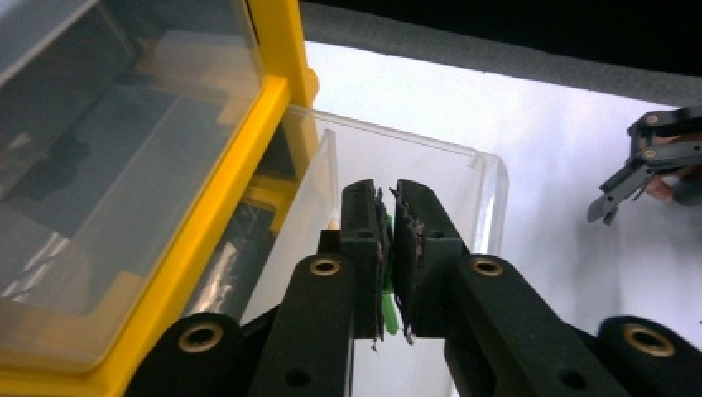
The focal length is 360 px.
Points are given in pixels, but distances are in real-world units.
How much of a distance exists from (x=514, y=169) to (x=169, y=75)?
360mm

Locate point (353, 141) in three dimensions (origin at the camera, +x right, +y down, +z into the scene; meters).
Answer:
(0.002, -0.026, 0.165)

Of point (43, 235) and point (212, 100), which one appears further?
point (212, 100)

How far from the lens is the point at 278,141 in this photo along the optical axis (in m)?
0.19

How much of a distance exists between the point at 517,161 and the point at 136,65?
0.38 meters

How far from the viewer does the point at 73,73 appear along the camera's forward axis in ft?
0.23

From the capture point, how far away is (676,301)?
1.008 ft

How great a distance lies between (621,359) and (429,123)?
1.249 feet

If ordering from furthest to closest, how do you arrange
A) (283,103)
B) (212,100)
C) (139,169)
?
(283,103)
(212,100)
(139,169)

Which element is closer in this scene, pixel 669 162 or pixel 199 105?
pixel 199 105

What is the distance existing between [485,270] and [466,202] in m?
0.08

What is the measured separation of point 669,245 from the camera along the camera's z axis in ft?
1.09

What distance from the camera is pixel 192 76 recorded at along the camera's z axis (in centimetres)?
10.5

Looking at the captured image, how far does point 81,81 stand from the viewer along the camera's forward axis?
73mm

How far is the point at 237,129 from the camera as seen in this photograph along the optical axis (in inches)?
5.24

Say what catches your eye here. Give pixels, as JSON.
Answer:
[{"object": "open clear drawer", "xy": [431, 166]}, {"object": "green stick", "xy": [388, 285]}]

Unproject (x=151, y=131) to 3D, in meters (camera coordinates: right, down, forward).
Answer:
(-0.052, -0.018, 0.094)

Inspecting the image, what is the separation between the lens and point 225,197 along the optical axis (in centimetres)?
12.3
